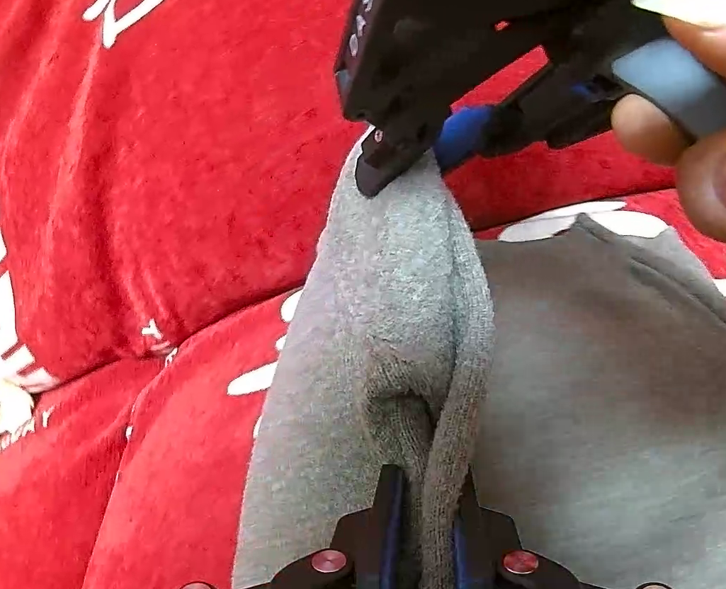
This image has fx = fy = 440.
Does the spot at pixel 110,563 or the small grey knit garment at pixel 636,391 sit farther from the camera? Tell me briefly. the spot at pixel 110,563
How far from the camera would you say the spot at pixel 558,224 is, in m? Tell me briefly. Its depth is about 0.324 m.
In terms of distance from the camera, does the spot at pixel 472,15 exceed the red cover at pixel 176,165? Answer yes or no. No
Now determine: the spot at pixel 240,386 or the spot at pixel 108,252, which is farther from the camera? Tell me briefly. It would be the spot at pixel 108,252.
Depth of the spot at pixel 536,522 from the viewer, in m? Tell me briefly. Looks like 0.146 m.
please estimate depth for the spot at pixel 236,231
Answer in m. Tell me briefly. Its depth is about 0.356 m.
